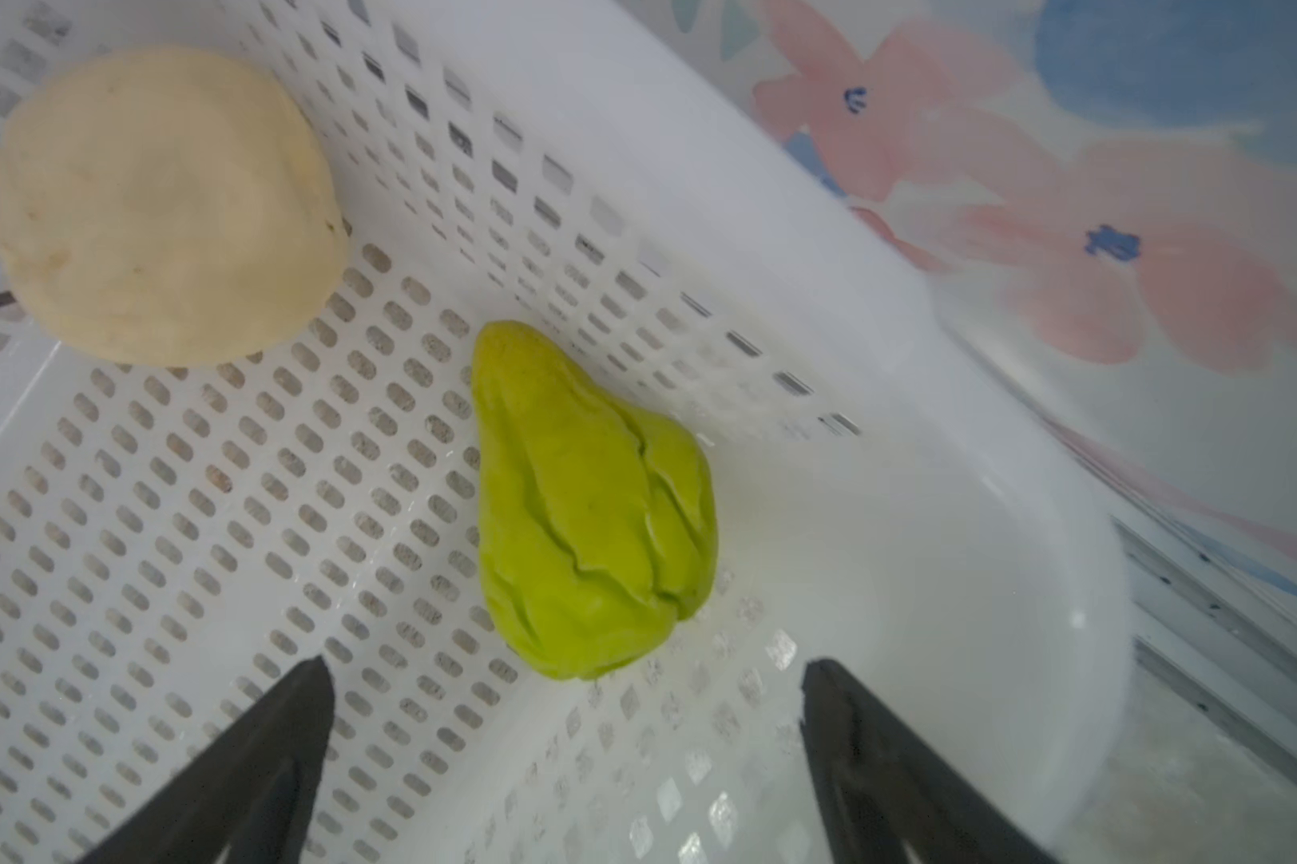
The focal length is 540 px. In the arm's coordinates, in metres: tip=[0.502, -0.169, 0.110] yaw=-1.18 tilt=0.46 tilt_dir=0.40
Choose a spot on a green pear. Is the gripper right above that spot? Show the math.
Green pear: at (589, 503)
Spot straight below the gripper: (579, 626)
Offset right in the picture ≈ 0.002 m
Offset up in the picture ≈ 0.025 m
Picture right, in the arm's axes = (cos(yaw), sin(yaw)) = (cos(-1.18), sin(-1.18)) = (0.381, -0.925)
Picture up, in the arm's axes = (-sin(yaw), cos(yaw)) = (0.925, 0.381)
Move = offset right · picture right + offset up · picture up = 0.002 · (0.381, -0.925) + 0.025 · (0.925, 0.381) = (0.024, 0.008) m
New position = tip + move = (0.502, -0.169) + (0.024, 0.008) = (0.526, -0.161) m
Distance to move = √(0.024² + 0.008²) = 0.025 m
Lined up (within 0.02 m)? 0.025 ≥ 0.02, so no
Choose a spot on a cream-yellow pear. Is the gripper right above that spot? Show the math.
Cream-yellow pear: at (166, 204)
Spot straight below the gripper: (579, 626)
Offset right in the picture ≈ -0.092 m
Offset up in the picture ≈ 0.087 m
Picture right, in the arm's axes = (cos(yaw), sin(yaw)) = (cos(-1.18), sin(-1.18)) = (0.381, -0.925)
Picture up, in the arm's axes = (-sin(yaw), cos(yaw)) = (0.925, 0.381)
Move = offset right · picture right + offset up · picture up = -0.092 · (0.381, -0.925) + 0.087 · (0.925, 0.381) = (0.045, 0.118) m
New position = tip + move = (0.502, -0.169) + (0.045, 0.118) = (0.547, -0.051) m
Distance to move = √(0.045² + 0.118²) = 0.126 m
Lined up (within 0.02 m)? 0.126 ≥ 0.02, so no
